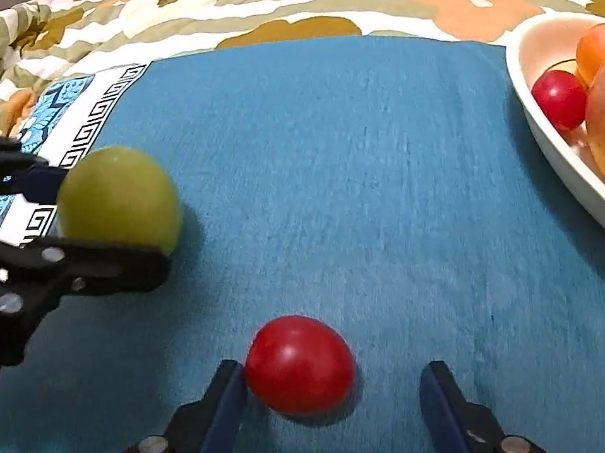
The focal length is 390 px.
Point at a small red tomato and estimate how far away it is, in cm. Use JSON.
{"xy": [299, 366], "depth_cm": 10.9}
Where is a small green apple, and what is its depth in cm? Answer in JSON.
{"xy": [117, 195], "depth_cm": 12.4}
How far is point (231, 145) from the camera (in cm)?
19.1
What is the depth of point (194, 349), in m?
0.143
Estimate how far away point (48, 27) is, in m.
0.765
